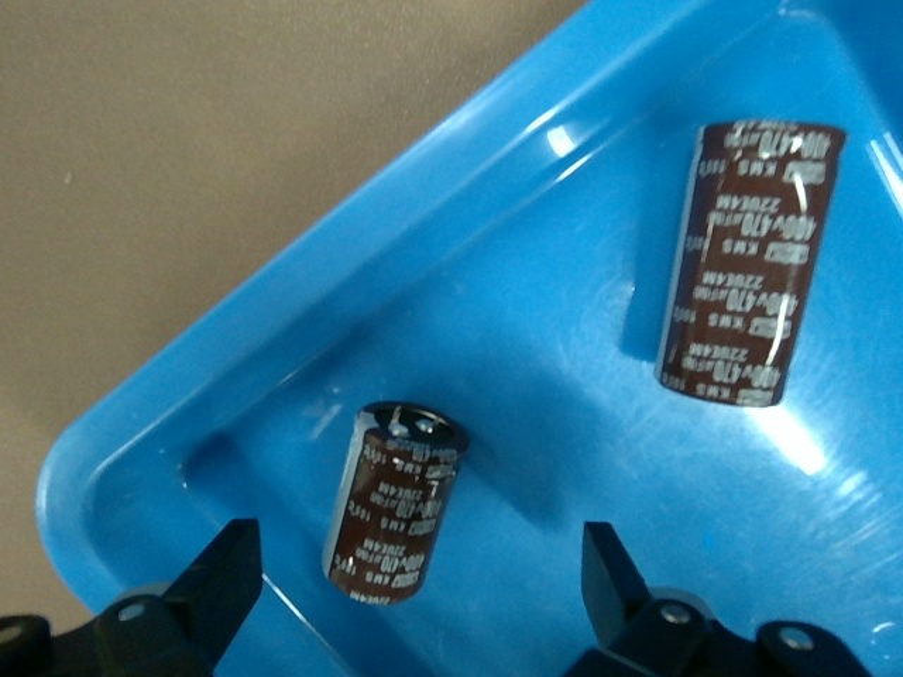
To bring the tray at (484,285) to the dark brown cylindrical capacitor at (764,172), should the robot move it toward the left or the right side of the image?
right

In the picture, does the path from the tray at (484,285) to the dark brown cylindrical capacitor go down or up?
up

